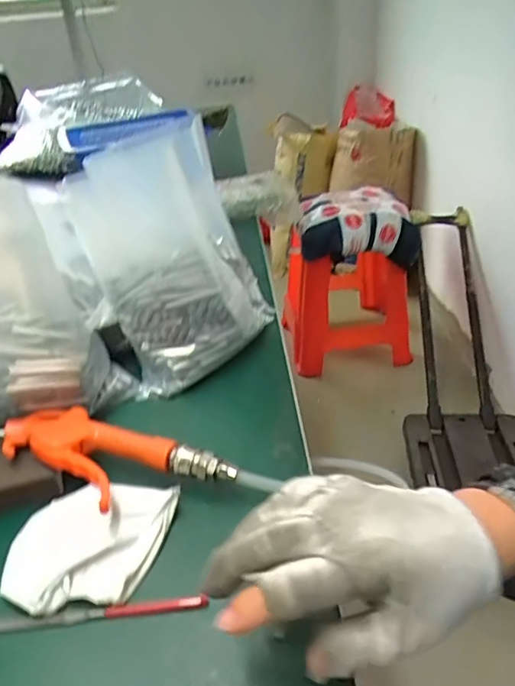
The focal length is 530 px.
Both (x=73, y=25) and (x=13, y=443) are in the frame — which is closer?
(x=13, y=443)

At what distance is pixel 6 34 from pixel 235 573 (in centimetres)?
192.8

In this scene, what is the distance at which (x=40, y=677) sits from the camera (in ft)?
1.014

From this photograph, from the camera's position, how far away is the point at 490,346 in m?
1.641

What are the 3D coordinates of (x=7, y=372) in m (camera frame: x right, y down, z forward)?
(-0.215, 0.025, 0.457)

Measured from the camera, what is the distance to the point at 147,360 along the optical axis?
0.520 m

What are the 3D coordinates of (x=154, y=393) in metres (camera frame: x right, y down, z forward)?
(-0.100, 0.050, 0.520)

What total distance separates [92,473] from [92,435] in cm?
4.2

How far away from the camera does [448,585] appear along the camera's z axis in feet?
0.816

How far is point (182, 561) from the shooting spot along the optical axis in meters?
0.390

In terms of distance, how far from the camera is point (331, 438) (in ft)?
5.572

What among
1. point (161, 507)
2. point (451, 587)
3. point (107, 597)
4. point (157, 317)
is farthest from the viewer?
point (157, 317)

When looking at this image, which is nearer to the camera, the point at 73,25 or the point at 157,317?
the point at 157,317

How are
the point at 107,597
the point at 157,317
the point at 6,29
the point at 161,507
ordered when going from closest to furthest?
1. the point at 107,597
2. the point at 161,507
3. the point at 157,317
4. the point at 6,29

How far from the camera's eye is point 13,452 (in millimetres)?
417

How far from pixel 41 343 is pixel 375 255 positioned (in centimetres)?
135.9

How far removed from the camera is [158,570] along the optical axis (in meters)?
0.387

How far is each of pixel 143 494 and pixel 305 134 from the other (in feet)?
7.010

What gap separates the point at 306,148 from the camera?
7.626 feet

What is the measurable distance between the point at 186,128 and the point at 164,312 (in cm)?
20.5

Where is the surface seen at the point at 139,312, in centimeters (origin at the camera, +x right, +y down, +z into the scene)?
(-11.2, -2.9, 50.5)

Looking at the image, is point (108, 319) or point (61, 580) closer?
point (61, 580)

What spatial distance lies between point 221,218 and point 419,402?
132.5 centimetres
